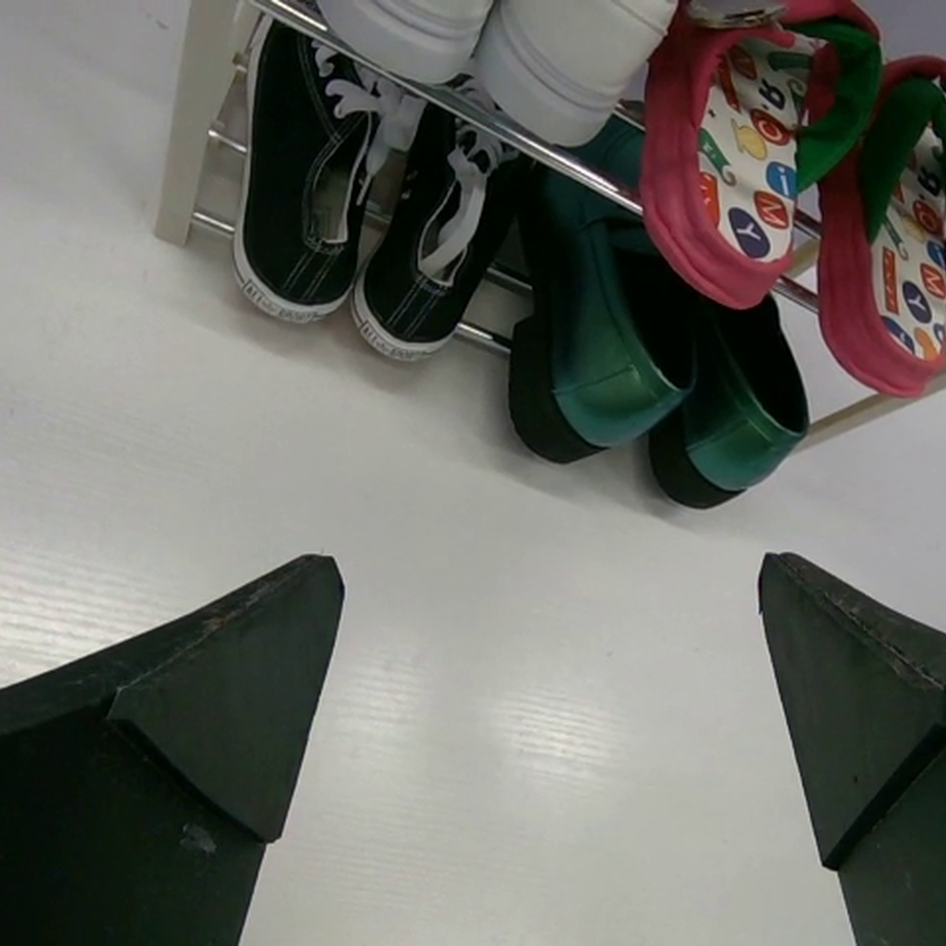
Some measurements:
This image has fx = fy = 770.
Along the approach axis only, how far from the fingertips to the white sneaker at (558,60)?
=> Around 26.2 centimeters forward.
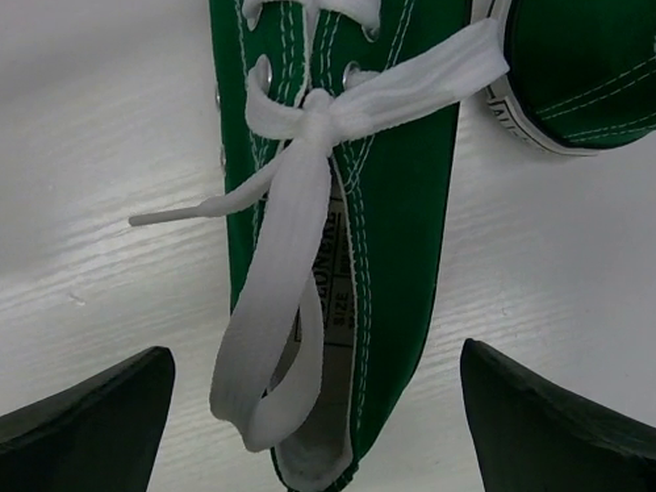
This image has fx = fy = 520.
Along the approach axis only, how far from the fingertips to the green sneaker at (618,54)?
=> Around 4.2 centimeters forward.
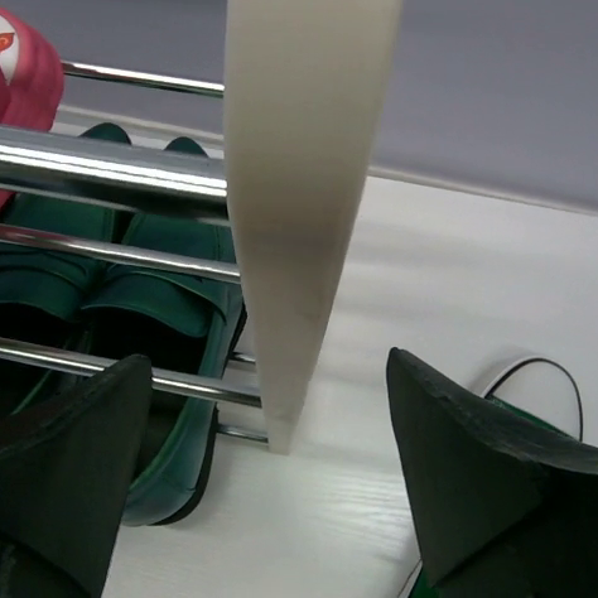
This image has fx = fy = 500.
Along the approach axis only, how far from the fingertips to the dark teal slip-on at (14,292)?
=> Around 12.1 centimeters forward.
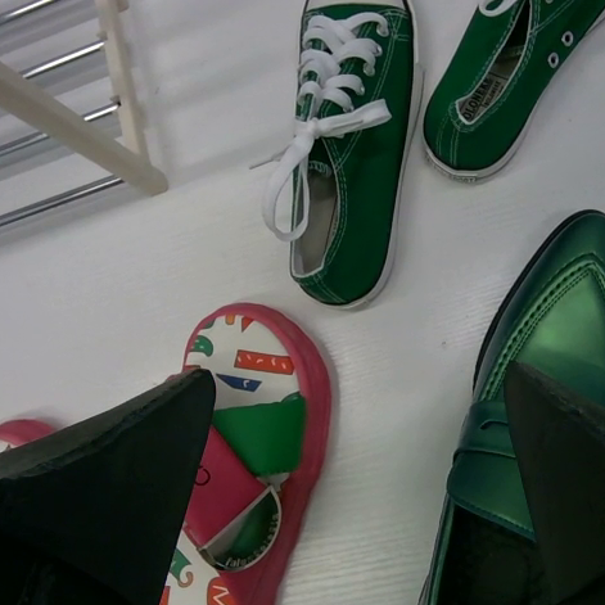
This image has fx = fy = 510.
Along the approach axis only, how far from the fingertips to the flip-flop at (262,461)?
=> Around 4.4 centimeters forward.
